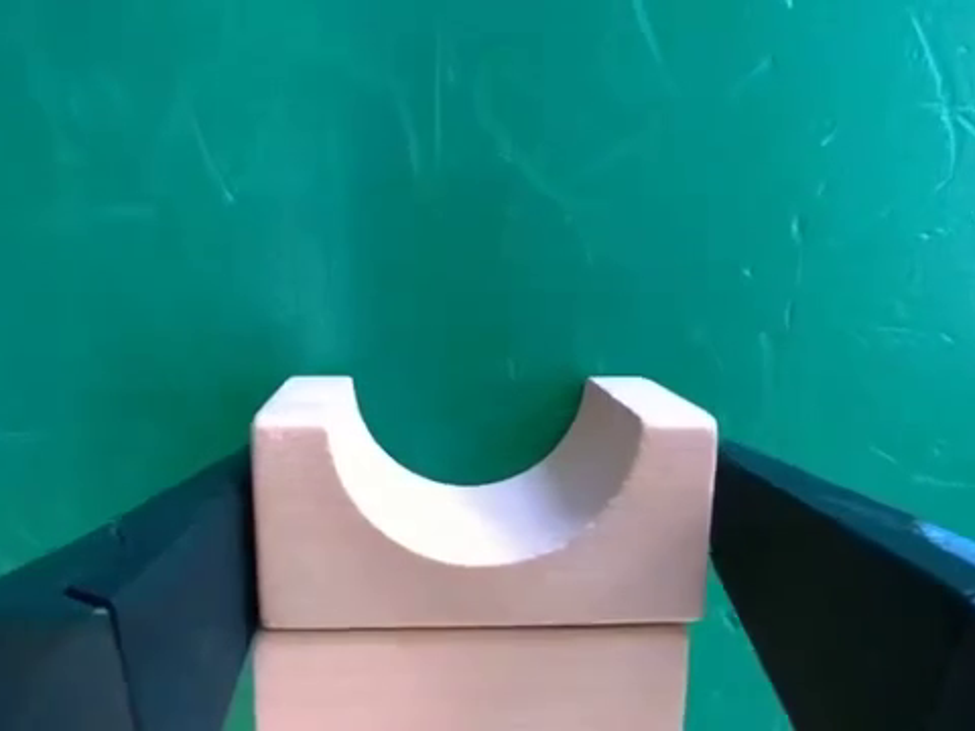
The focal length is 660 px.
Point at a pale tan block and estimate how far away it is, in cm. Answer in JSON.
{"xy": [565, 547], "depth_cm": 8.6}
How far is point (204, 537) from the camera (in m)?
0.076
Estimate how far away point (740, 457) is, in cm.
9.8
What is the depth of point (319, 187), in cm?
10.9
